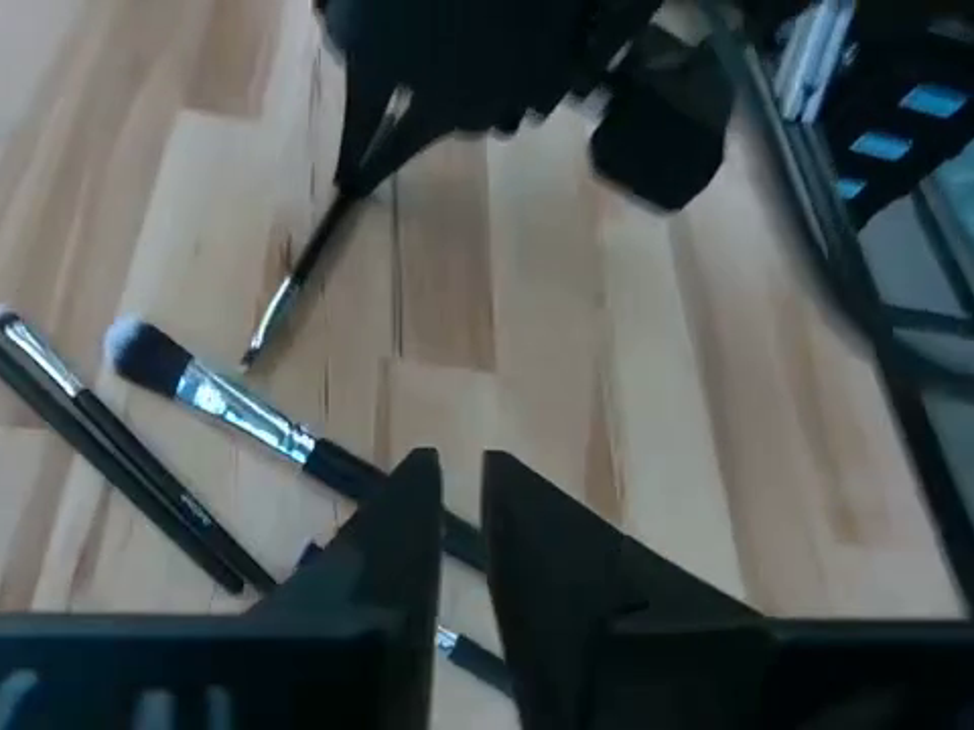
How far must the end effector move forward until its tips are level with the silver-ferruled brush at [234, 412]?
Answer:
0.096 m
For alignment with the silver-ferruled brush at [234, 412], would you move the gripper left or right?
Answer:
left
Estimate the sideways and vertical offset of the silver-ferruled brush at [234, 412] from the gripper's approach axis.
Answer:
0.067 m left; 0.029 m down
